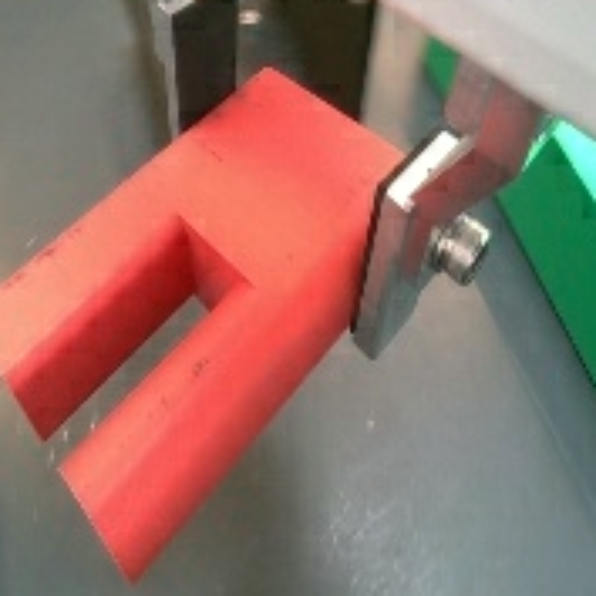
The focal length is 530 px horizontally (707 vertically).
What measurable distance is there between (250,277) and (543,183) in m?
0.192

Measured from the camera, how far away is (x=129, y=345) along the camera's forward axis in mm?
141

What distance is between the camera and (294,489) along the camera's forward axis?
22.5 cm

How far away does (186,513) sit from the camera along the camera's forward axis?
0.376 ft

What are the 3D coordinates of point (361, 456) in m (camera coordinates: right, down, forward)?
(0.028, 0.053, 0.234)

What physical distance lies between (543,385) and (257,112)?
174 millimetres

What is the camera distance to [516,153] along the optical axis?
105 mm

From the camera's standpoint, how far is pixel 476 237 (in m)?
0.118

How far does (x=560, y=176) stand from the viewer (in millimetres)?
256

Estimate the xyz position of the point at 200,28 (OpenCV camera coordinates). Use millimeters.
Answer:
(-28, -57, 149)

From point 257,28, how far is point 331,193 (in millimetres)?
234

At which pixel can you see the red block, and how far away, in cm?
[264,190], 14.5 cm

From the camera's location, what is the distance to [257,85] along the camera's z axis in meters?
0.169

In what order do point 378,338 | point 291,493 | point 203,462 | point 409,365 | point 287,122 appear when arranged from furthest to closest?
1. point 409,365
2. point 291,493
3. point 287,122
4. point 378,338
5. point 203,462

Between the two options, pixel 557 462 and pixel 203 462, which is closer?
pixel 203 462

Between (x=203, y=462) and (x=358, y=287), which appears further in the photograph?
(x=358, y=287)

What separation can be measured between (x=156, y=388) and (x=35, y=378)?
0.031m

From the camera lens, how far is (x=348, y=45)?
279mm
